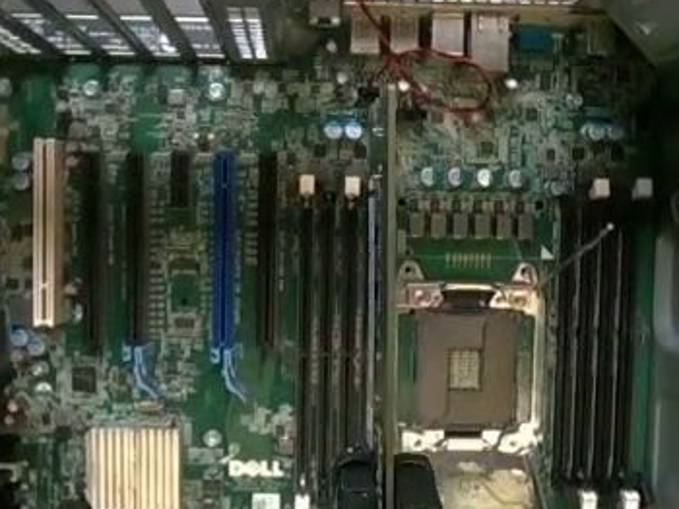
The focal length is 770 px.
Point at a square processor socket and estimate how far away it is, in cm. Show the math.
Location: (464, 350)
Opposite edges: (467, 313), (467, 428)
Apparent size = 428 - 313 = 115 px
Actual size ~ 5.5 cm
Distance = focal length * actual size / apparent size = 770 * 5.5 / 115 = 36.8 cm
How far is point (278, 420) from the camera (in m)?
0.367
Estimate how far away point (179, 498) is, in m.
0.361
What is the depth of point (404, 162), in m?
0.362
